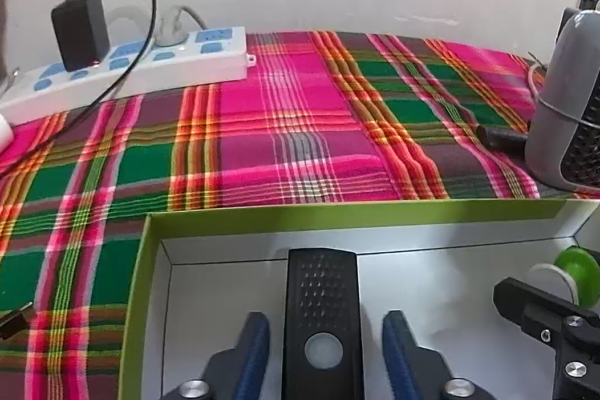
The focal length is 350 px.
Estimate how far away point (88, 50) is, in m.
0.22
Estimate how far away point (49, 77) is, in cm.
22.5
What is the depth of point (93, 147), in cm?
20.2
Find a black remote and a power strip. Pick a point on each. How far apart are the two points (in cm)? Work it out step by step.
Black remote: at (323, 349), depth: about 11.1 cm
Power strip: at (212, 56), depth: about 24.4 cm
Gap in the image plane: about 19.8 cm
Depth gap = 24.4 - 11.1 = 13.3 cm
Total distance = sqrt(gap in the image plane^2 + depth gap^2) = sqrt(19.8^2 + 13.3^2) = 23.9 cm
